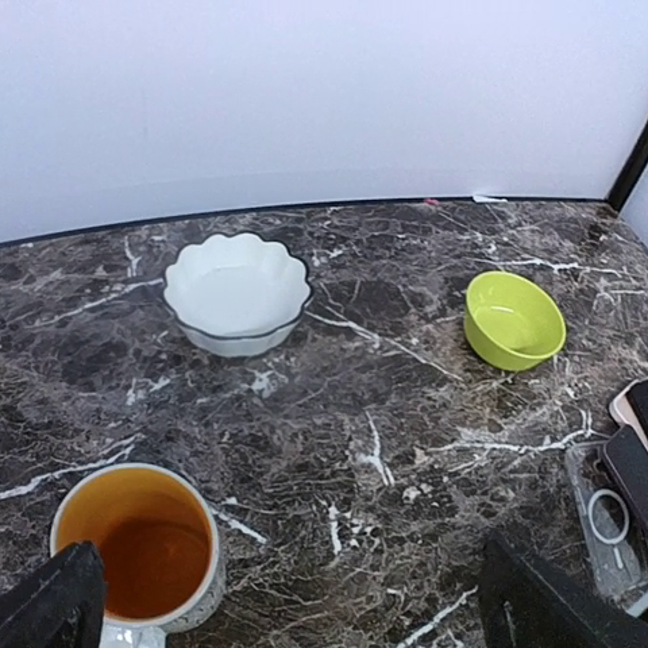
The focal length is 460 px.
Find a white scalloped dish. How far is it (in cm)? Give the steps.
Pixel: (236, 290)
Edges: (165, 300), (310, 289)
Size in the image = sqrt((310 - 165)^2 + (300 - 289)^2) = 145 px
Physical size ≈ 13.4 cm
Distance from the camera = focal length * physical size / size in the image = 460 * 13.4 / 145 = 42.5 cm
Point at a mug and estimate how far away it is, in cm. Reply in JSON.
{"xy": [150, 525], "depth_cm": 29.7}
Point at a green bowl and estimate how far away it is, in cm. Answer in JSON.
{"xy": [513, 323], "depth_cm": 46.0}
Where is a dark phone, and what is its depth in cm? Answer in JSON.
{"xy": [645, 489], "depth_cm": 33.2}
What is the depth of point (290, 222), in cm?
55.9
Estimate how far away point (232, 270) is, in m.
0.480
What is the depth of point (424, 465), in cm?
36.8
